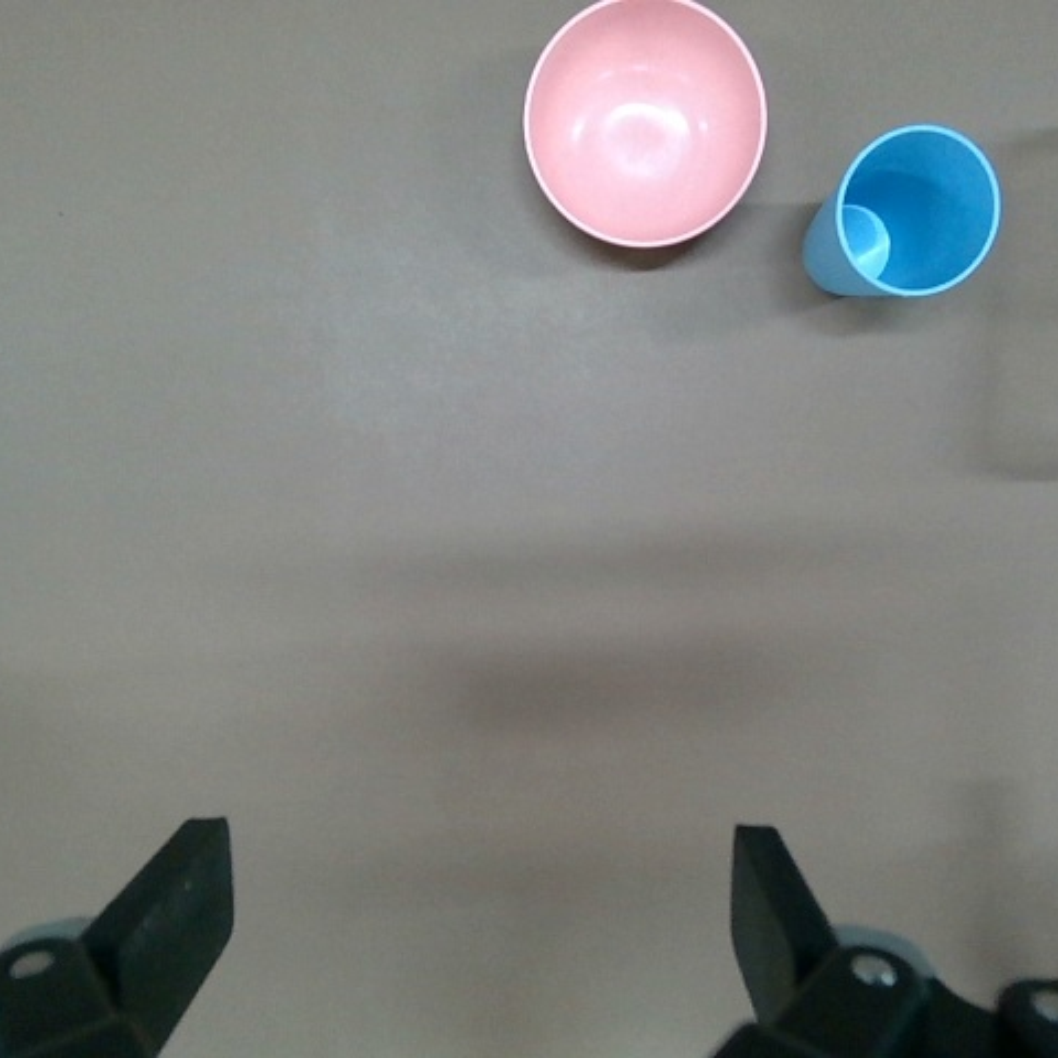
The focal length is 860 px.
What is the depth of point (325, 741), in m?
0.577
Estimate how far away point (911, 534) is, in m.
0.558
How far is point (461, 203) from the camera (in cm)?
52.9
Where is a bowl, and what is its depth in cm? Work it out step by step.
Pixel: (644, 98)
Endpoints: (523, 123), (765, 123)
Size in pixels = 765 - 523 = 242 px
True size ≈ 13.6 cm
Distance = focal length × true size / size in pixels = 860 × 13.6 / 242 = 48.3 cm
